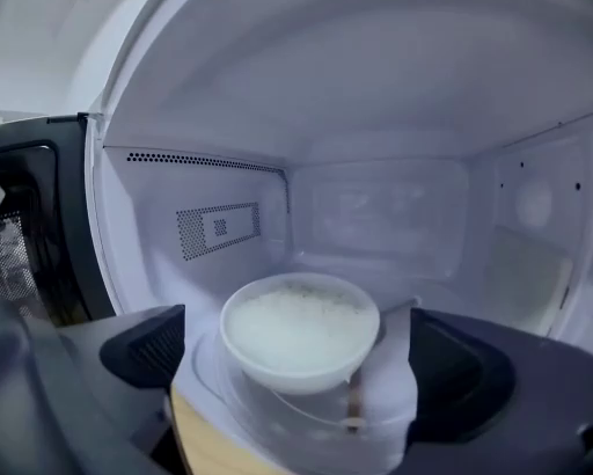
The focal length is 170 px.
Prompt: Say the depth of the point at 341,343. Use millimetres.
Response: 83 millimetres

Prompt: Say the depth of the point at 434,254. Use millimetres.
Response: 235 millimetres

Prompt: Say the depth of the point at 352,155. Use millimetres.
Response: 253 millimetres

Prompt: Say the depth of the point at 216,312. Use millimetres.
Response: 184 millimetres

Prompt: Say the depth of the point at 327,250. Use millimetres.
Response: 320 millimetres

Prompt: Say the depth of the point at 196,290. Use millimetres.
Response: 182 millimetres

